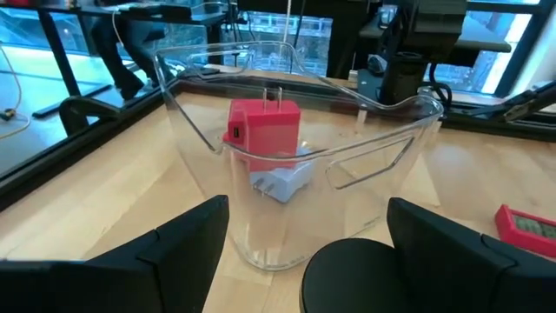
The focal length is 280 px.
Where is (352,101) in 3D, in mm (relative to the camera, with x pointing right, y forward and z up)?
(113, 444, 92)

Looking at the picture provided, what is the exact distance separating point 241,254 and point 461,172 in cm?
27.1

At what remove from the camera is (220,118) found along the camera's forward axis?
413mm

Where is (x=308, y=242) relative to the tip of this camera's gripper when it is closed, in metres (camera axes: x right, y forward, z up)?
(0.013, 0.121, -0.048)

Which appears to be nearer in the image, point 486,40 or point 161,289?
point 161,289

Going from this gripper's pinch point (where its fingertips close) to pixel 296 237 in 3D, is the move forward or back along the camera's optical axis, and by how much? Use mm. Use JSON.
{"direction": "forward", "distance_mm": 123}

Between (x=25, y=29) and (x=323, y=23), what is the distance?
151.57 inches

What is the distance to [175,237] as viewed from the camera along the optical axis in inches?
2.76

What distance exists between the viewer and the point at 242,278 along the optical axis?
0.200 m

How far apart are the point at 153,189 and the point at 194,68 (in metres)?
0.334

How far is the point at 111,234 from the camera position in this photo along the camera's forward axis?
22.6cm

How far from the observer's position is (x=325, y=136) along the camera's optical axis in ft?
1.249

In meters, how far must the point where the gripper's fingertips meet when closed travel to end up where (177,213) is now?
0.176

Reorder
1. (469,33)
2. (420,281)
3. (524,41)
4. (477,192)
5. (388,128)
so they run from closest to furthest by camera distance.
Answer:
(420,281) → (477,192) → (388,128) → (469,33) → (524,41)

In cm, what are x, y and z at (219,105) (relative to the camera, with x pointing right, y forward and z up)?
(-9.8, 45.2, 8.7)

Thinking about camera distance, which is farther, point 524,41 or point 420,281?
point 524,41

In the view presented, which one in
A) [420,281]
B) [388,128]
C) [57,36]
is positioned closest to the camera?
[420,281]

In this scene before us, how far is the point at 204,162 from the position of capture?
0.316 m

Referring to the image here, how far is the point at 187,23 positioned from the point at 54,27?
1.468 m

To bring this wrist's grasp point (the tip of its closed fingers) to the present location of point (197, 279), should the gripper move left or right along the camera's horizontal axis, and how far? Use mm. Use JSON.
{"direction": "left", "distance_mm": 34}

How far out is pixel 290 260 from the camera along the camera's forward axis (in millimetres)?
215

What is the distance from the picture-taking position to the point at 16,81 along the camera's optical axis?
9.043 ft

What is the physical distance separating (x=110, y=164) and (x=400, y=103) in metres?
0.390

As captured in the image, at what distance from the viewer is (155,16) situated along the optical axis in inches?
61.61

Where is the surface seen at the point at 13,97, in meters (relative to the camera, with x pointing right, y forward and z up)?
(-2.318, 2.420, 0.535)

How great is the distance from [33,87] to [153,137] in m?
3.228

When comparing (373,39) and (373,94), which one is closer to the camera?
(373,94)
